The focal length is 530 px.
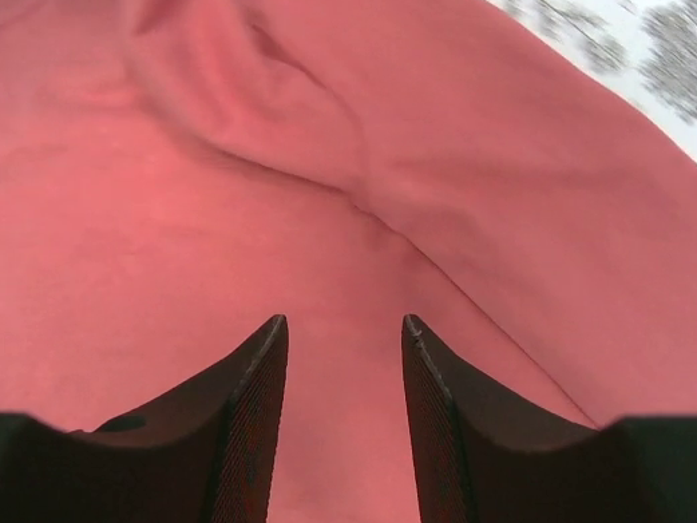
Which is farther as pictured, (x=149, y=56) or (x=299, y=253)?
(x=149, y=56)

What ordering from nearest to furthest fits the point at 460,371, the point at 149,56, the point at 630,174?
the point at 460,371
the point at 630,174
the point at 149,56

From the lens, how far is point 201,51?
0.278m

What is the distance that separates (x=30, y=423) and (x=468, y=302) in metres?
0.227

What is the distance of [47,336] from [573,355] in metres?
0.271

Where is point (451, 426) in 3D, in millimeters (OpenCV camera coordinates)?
(15, 24, 77)

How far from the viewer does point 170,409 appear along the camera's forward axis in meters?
0.081

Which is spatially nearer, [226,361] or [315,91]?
[226,361]

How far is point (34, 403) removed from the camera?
0.932 ft

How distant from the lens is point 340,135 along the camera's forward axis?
25.3cm

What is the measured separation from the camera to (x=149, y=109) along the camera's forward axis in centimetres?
28.1

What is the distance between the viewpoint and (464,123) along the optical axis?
9.56 inches

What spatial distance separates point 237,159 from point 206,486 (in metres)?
0.225

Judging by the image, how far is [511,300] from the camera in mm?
242

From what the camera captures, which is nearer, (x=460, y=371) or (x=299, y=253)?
(x=460, y=371)

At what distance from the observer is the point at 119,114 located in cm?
28.4

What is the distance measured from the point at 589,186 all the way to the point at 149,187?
0.218 metres

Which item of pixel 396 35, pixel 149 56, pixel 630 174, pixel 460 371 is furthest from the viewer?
pixel 149 56

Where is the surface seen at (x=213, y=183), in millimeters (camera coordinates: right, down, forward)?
(-70, -40, 273)

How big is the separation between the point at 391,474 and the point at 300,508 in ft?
0.161

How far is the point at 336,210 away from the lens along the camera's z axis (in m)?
0.260

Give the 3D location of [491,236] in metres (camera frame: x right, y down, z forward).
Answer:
(0.065, -0.012, 0.240)

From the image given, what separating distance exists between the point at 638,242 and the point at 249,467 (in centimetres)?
20.8
